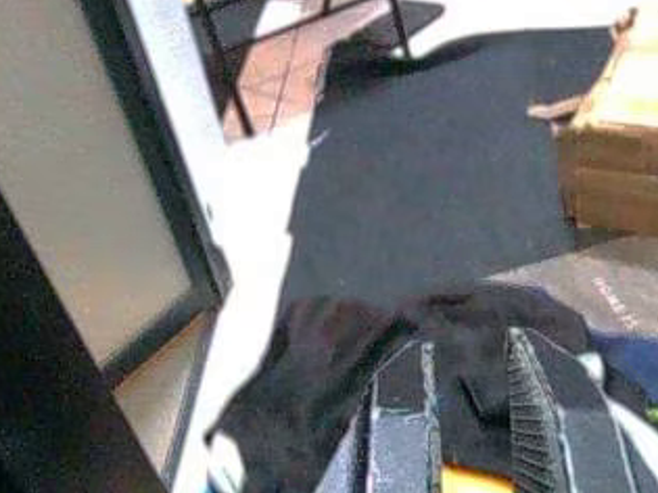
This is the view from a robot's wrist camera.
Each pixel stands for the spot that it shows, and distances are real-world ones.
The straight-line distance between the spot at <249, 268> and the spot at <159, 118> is thirty-three centimetres.
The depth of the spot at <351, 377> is forty-six centimetres.
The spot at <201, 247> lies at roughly one hundred twenty-seven centimetres from the camera.
